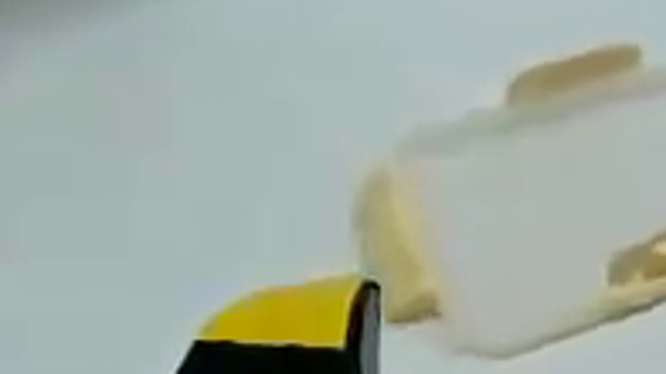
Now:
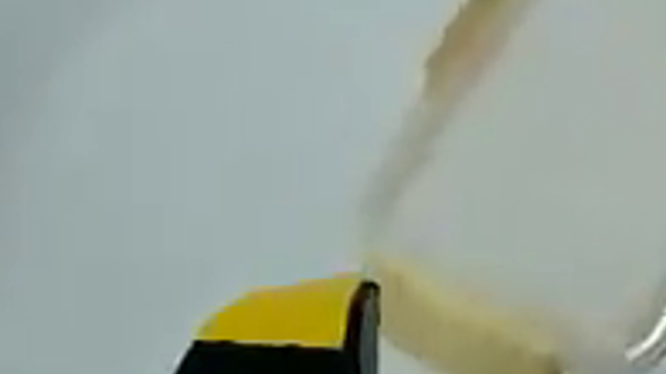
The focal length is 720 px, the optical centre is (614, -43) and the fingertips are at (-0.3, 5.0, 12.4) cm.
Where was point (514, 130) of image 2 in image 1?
[540, 163]
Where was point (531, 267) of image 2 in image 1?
[475, 243]
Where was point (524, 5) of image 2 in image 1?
[623, 95]
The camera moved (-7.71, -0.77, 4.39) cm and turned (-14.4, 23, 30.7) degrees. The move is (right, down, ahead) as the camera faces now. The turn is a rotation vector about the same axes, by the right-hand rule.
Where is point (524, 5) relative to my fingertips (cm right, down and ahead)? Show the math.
Same point in image 1: (623, 95)
Lens distortion: small
Without the rotation = (623, 95) rotated by (14.4, -23, -30.7) degrees = (361, -24)
Disparity in x = 361 - 524 = -163 px
Pixels from centre = 361 - 614 = -253 px
Depth = (focal length · move right - pixels from centre · move ahead) / disparity = (720 · (-7.71) - (-253) · 4.39) / (-163) = (-5551.2 - (-1110.67)) / (-163) = -4440.53 / (-163) = 27.2 cm
Right of the camera = (x - centre x) · depth / focal length = (524 - 614) · 27.2 / 720 = -3.4 cm
Down from the camera = (y - centre y) · depth / focal length = (5 - (-43)) · 27.2 / 720 = 1.8 cm
From the fingertips = (right, down, depth) - fingertips = (-3.4, 1.8, 27.2) - (-0.3, 5.0, 12.4) = (-3.1, -3.2, 14.8) cm
Between the fingers? no
